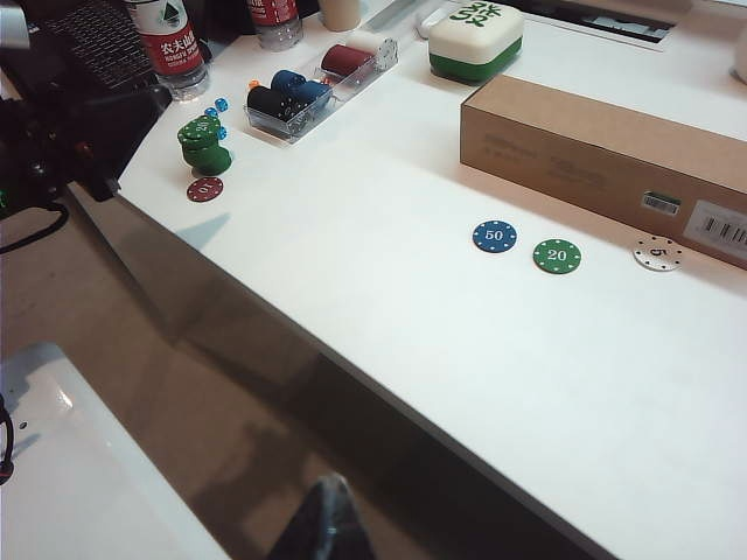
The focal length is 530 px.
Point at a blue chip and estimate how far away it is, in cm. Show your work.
Pixel: (494, 235)
Edge pixels: (472, 236), (517, 236)
Size in pixels = 517 - 472 = 45 px
True size ≈ 4.0 cm
Depth = focal length · true size / size in pixels = 530 · 4.0 / 45 = 47.1 cm
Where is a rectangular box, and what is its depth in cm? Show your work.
Pixel: (607, 153)
Edge pixels: (594, 211), (632, 109)
Size in pixels = √((632 - 594)² + (211 - 109)²) = 109 px
True size ≈ 9.1 cm
Depth = focal length · true size / size in pixels = 530 · 9.1 / 109 = 44.2 cm
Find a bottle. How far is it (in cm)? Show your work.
Pixel: (162, 42)
Edge pixels: (147, 54), (194, 34)
Size in pixels = √((194 - 147)² + (54 - 34)²) = 51 px
True size ≈ 6.3 cm
Depth = focal length · true size / size in pixels = 530 · 6.3 / 51 = 65.5 cm
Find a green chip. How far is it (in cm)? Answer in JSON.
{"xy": [557, 257], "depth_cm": 45.1}
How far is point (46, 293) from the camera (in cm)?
153.7
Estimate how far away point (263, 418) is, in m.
1.179
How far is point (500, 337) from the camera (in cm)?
40.9
